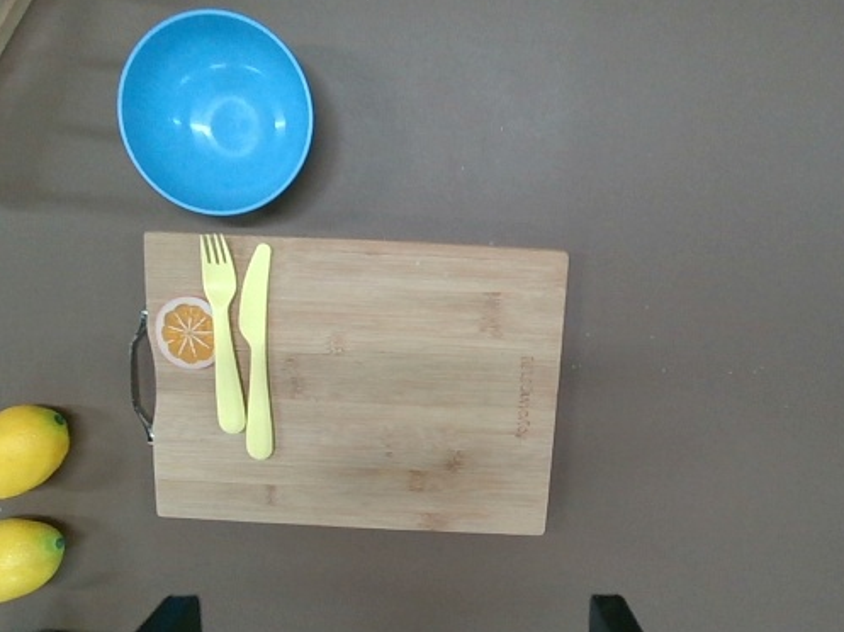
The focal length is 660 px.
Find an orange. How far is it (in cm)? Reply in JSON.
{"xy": [182, 332], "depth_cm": 51.6}
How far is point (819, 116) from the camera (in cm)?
49.8
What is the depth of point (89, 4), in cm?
48.3
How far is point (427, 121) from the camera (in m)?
0.500
